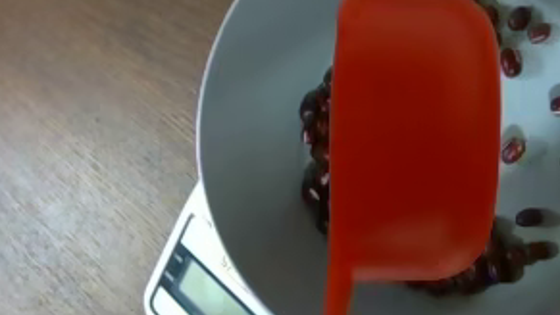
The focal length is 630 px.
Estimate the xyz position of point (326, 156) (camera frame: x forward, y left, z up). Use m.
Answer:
(0.197, -0.015, 0.000)

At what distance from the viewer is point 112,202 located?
1.043ft

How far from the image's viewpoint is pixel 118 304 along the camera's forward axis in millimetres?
314

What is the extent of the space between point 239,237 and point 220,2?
14.4 cm

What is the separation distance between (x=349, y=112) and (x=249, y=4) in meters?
0.09

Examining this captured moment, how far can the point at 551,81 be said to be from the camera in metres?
0.17

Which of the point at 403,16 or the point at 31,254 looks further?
the point at 31,254

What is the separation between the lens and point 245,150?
0.621 ft

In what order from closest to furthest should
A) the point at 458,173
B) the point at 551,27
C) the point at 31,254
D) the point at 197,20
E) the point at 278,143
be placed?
the point at 458,173, the point at 551,27, the point at 278,143, the point at 197,20, the point at 31,254

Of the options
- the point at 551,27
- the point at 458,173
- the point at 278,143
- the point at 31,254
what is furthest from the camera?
the point at 31,254

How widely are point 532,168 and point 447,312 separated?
0.157ft

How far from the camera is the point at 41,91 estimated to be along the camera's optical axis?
1.141 ft

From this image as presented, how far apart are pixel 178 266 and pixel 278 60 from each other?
0.12 meters

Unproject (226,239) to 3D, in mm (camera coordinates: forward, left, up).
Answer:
(176, 14, -23)

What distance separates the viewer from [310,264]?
0.19 meters

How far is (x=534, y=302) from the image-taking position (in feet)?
0.51

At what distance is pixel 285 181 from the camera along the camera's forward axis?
7.79 inches

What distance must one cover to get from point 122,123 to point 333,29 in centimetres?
15.4

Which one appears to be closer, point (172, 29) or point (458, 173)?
point (458, 173)

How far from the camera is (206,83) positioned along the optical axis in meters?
0.18

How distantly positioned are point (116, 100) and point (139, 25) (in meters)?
0.04

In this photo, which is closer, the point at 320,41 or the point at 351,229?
the point at 351,229

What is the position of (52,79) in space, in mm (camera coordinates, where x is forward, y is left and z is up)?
(343, 118, 41)
